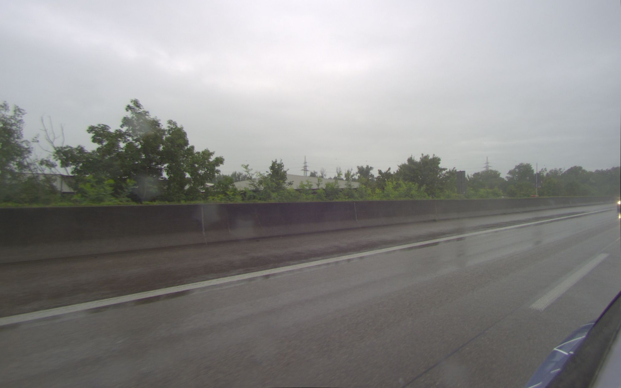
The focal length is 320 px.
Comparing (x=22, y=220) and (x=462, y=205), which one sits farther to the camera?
(x=462, y=205)

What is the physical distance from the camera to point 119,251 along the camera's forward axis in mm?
7779

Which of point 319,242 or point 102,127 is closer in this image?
point 319,242

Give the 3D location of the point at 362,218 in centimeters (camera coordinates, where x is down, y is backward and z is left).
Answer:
(118, -1388, -241)

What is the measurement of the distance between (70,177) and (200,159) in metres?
7.46

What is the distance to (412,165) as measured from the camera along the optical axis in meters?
31.7

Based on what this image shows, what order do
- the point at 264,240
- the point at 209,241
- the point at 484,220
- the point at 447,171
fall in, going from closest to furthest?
the point at 209,241 → the point at 264,240 → the point at 484,220 → the point at 447,171

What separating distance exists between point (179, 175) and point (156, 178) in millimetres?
1366

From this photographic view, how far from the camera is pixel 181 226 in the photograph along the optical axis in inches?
352

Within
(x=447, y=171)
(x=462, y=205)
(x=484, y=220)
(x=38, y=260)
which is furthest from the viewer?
(x=447, y=171)

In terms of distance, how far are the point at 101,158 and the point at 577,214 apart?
100 ft

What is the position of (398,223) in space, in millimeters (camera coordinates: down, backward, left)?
(1514, -15213, -4356)

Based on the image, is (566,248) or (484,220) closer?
(566,248)

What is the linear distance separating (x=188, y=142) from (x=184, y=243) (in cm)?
1172

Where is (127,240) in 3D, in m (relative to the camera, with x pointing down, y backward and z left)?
(1.20, -8.04, 4.47)

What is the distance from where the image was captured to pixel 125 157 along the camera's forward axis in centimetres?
1706

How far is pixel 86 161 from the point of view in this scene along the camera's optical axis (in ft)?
55.5

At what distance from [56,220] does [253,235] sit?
5002mm

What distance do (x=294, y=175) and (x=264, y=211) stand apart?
191 ft

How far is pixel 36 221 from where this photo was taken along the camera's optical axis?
7.01 m

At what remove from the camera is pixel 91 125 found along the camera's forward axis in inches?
692

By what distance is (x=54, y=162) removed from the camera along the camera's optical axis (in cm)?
1353

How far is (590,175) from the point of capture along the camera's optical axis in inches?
74.8
